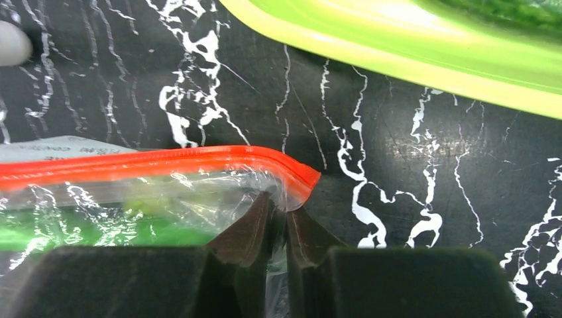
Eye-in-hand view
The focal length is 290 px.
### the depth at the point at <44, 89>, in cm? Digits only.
25.4

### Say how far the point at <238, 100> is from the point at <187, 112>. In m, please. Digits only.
0.045

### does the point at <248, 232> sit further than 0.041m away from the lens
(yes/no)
yes

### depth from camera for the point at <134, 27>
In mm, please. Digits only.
219

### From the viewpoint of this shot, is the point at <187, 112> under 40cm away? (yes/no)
yes

